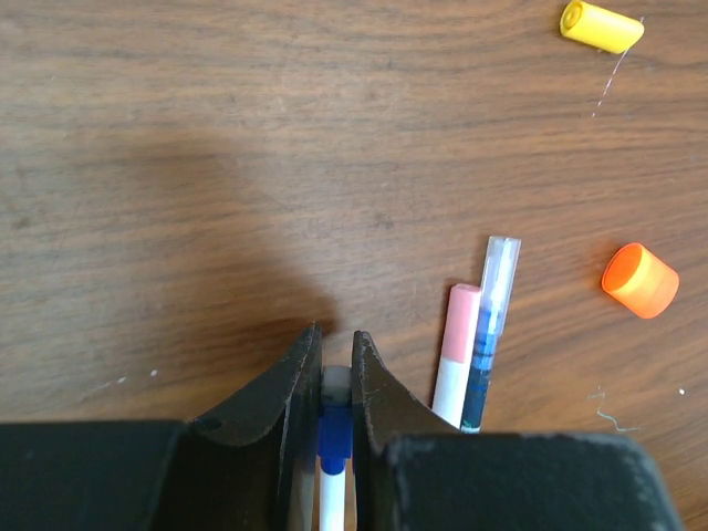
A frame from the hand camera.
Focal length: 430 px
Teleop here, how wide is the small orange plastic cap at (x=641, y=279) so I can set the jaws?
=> 1.4 in
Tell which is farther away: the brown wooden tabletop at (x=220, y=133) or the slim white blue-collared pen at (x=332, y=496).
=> the slim white blue-collared pen
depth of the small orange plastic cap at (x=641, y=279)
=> 7.6 in
